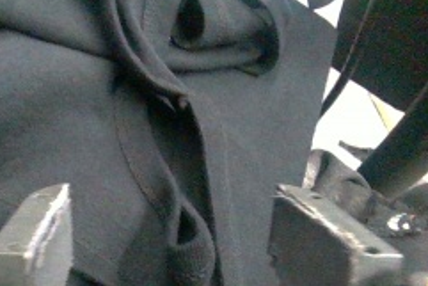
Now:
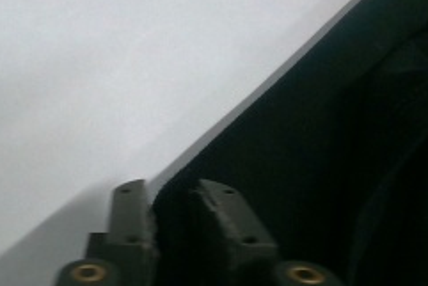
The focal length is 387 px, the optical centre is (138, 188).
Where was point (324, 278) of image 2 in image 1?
on the gripper
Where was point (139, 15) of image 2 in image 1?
out of view
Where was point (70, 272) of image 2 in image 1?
on the gripper
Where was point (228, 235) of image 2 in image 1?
on the gripper
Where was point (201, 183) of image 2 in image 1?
on the gripper
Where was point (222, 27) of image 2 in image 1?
out of view
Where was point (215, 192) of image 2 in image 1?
on the gripper
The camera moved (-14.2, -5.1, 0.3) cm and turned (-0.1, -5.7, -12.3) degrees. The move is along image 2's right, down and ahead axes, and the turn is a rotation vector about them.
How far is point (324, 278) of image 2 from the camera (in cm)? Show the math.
Same point in image 1: it moves with the camera, so can't triangulate
Depth by eye ~ 6.5 cm
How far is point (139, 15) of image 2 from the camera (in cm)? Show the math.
Same point in image 1: out of view, so can't triangulate
Depth by eye ~ 15.7 cm
